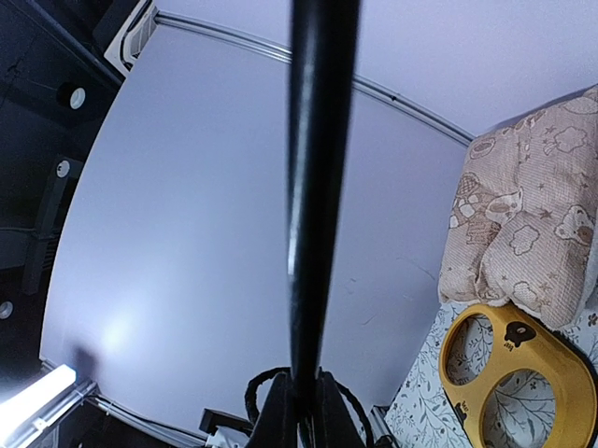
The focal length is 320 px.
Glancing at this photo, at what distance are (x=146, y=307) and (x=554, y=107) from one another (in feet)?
3.010

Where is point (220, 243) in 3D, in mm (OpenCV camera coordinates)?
(-182, 46, 703)

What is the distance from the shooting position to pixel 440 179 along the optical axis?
2.436 ft

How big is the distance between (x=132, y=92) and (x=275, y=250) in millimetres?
540

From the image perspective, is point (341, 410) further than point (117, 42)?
No

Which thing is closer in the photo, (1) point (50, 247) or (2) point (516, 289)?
(2) point (516, 289)

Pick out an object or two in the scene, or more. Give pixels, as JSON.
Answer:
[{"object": "thin black pole", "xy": [316, 187]}]

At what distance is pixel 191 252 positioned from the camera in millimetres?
698

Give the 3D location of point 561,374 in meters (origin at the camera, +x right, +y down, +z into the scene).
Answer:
(0.308, 0.180, 0.259)

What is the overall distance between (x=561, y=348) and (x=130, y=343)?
2.858ft

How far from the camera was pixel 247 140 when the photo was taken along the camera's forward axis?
70.9 centimetres

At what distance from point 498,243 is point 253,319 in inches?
21.10

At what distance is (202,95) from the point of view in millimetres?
701

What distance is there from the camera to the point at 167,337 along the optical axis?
691mm

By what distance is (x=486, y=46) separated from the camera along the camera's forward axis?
1.328 feet

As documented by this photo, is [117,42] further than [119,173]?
Yes

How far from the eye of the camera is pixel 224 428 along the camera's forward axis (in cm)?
32.2

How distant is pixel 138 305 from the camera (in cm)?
68.6
